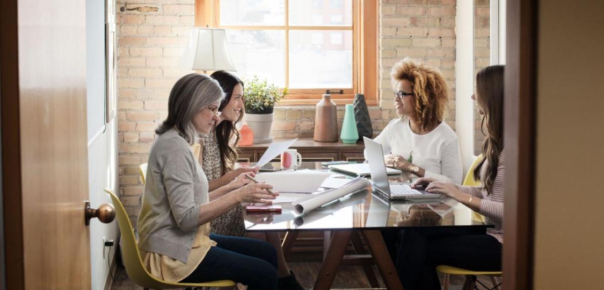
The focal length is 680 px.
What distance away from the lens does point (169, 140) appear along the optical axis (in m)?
2.45

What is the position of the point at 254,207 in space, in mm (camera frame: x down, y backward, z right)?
(231, -2536, -175)

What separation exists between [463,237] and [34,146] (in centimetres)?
191

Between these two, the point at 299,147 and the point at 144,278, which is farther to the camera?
the point at 299,147

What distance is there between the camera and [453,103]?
491cm

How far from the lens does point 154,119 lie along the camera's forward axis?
15.2 ft

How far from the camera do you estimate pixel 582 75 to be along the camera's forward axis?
108 centimetres

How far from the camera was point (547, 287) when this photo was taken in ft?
3.63

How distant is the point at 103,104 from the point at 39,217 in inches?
90.8

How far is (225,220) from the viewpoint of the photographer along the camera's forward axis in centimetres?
307

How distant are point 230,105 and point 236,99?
0.04 metres

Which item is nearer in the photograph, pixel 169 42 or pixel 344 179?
pixel 344 179

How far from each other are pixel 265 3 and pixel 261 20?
13 centimetres

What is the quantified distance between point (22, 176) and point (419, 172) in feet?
8.37

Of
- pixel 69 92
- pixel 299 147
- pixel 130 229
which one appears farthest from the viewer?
pixel 299 147

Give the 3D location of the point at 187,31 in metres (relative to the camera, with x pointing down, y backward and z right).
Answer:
(-0.77, -4.64, -0.78)

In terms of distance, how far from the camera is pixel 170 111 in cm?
257

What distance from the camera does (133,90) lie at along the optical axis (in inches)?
181

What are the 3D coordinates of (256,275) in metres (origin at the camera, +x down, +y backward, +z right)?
(0.47, -2.50, -0.17)

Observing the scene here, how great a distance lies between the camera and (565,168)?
108 cm

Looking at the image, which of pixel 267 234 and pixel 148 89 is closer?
pixel 267 234

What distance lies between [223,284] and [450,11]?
3.09 meters

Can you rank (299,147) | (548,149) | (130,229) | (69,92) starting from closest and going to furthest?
(548,149)
(69,92)
(130,229)
(299,147)
